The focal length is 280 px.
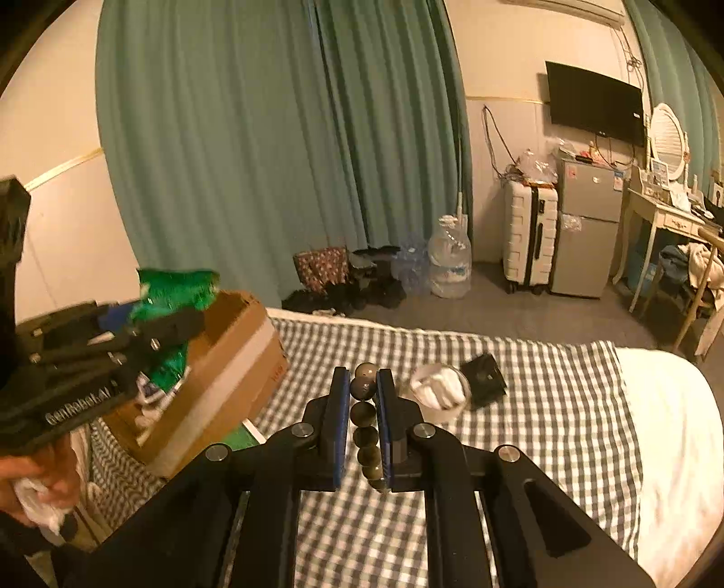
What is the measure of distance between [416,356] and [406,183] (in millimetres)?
1728

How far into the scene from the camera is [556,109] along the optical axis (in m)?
1.037

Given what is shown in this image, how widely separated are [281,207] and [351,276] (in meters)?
0.581

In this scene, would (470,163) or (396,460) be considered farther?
(470,163)

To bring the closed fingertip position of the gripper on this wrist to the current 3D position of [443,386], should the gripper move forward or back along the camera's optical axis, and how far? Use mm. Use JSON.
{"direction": "forward", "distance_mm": 196}

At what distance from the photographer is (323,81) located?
4.936 ft

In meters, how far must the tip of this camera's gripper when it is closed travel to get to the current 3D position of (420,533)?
0.226

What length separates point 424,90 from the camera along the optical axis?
1405mm

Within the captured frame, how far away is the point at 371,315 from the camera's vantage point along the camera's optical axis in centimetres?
153.7

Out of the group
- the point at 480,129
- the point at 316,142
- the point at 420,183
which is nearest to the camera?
the point at 480,129

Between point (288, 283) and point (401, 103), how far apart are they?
1.422 metres

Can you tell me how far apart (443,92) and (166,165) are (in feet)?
5.336

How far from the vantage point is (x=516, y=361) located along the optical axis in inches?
14.38

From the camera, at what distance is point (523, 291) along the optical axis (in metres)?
1.499

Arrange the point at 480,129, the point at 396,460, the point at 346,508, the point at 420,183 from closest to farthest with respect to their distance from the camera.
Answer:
the point at 396,460, the point at 346,508, the point at 480,129, the point at 420,183

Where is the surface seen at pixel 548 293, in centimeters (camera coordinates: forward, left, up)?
(143.4, -114.0, 5.9)

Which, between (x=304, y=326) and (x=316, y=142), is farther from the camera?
(x=316, y=142)

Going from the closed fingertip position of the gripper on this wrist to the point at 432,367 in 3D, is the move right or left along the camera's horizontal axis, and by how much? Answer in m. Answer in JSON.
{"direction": "right", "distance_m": 0.094}

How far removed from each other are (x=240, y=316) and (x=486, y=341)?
14.16 inches

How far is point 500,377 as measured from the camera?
320 millimetres

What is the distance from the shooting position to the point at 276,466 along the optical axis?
0.197ft

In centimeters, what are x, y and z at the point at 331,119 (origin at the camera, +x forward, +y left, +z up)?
(167.3, 21.9, 131.8)

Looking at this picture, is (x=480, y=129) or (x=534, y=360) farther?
(x=480, y=129)

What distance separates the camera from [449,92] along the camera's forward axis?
1347 millimetres

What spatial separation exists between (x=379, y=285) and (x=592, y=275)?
1.326 metres

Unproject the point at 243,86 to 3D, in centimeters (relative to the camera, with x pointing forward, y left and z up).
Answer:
(95.8, 58.4, 106.3)

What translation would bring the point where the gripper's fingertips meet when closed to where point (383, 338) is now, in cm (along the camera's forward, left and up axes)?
(33.0, -3.4, -2.1)
